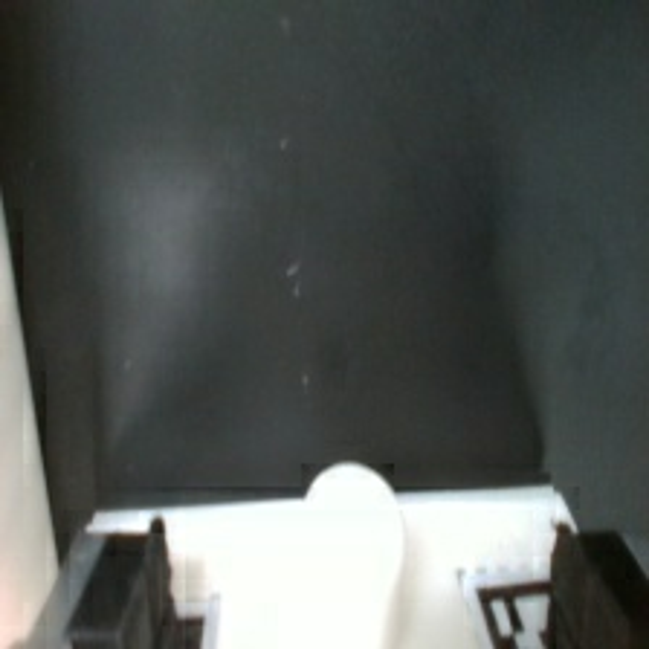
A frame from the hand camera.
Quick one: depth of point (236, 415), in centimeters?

It's 10.5 cm away.

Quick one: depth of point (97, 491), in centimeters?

It's 10.6 cm away.

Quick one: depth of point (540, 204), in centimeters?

It's 10.0 cm away.

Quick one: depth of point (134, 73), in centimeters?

It's 8.5 cm away.

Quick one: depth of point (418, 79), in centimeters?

It's 9.1 cm away.

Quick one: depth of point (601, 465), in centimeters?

It's 12.0 cm away.

